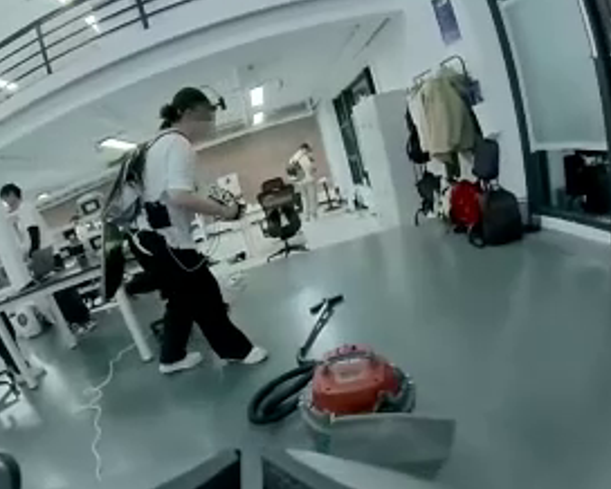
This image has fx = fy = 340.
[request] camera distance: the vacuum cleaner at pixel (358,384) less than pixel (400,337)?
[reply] Yes
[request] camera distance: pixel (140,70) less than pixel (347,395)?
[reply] No
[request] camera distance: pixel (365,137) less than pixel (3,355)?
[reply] No
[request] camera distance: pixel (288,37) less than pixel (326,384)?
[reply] No
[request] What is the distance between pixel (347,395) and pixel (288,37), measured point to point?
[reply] 4.1 meters
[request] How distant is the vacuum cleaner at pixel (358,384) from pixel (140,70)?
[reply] 3.8 meters
